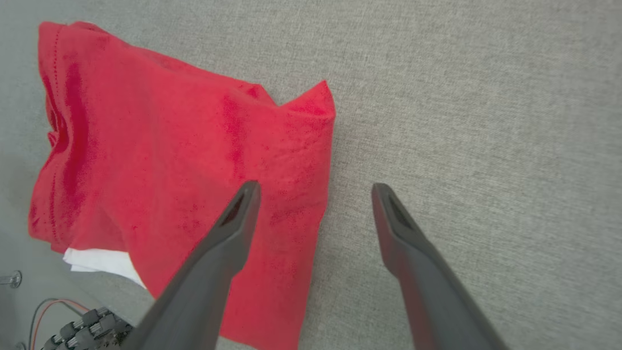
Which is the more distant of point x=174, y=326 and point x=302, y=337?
Point x=302, y=337
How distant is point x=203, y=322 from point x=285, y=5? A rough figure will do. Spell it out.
Eight inches
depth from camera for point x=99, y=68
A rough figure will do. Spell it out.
Seven inches
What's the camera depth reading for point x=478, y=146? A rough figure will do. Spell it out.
Six inches
